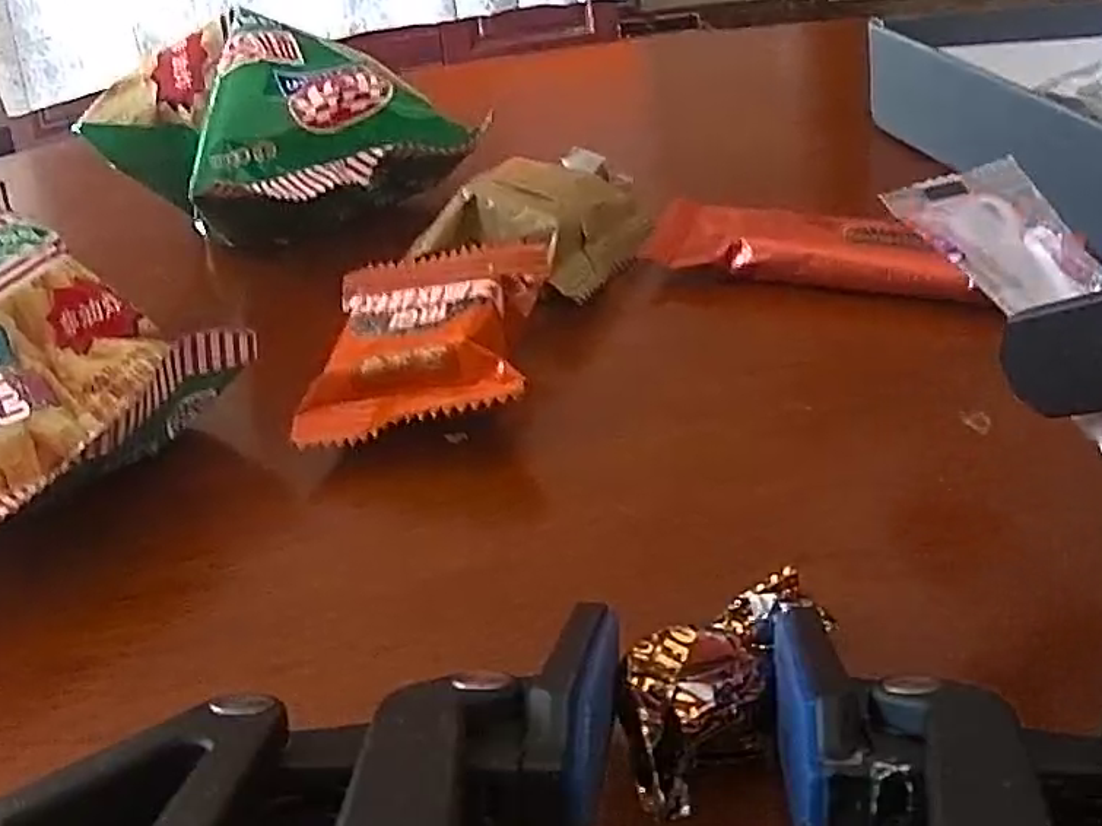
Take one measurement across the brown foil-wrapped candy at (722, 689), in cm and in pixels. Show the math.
True span ≈ 2.1 cm
Opposite edges: (689, 625), (756, 756)
Apparent span = √((756 - 689)² + (756 - 625)²) = 147 px
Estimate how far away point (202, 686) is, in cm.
18.1
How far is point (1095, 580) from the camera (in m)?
0.194
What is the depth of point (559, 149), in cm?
41.2
